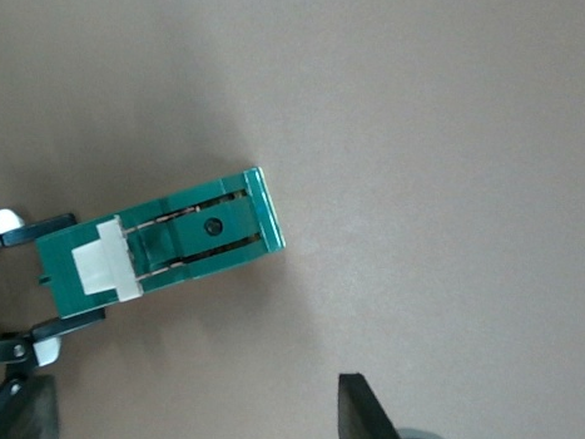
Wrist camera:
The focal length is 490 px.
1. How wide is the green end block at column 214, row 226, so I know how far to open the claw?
about 4.3 cm
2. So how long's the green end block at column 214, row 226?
about 12.3 cm
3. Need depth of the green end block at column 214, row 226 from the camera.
about 22.8 cm
